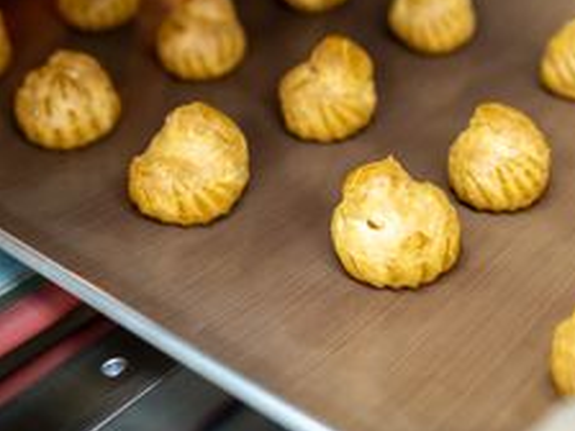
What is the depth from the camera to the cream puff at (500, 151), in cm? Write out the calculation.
Edges: (499, 102), (499, 213)
True size parallel to the image plane ≈ 4.7 cm
Size in the image = 213 - 102 = 111 px
Focal length ≈ 1100 px
Distance = focal length * true size / size in the image = 1100 * 4.7 / 111 = 46.6 cm
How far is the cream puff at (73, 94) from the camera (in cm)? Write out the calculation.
Edges: (12, 100), (121, 100)
True size parallel to the image plane ≈ 4.8 cm
Size in the image = 121 - 12 = 109 px
Distance = focal length * true size / size in the image = 1100 * 4.8 / 109 = 48.4 cm
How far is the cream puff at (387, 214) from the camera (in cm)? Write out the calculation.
Edges: (391, 156), (391, 289)
True size parallel to the image plane ≈ 5.1 cm
Size in the image = 289 - 156 = 133 px
Distance = focal length * true size / size in the image = 1100 * 5.1 / 133 = 42.2 cm
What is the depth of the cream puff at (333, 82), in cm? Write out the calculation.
Edges: (328, 35), (328, 142)
True size parallel to the image plane ≈ 4.9 cm
Size in the image = 142 - 35 = 107 px
Distance = focal length * true size / size in the image = 1100 * 4.9 / 107 = 50.4 cm
